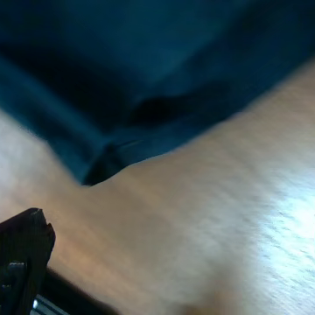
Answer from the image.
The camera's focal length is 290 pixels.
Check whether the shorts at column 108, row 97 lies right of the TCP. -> No.
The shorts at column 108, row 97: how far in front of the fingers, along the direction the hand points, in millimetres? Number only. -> 85
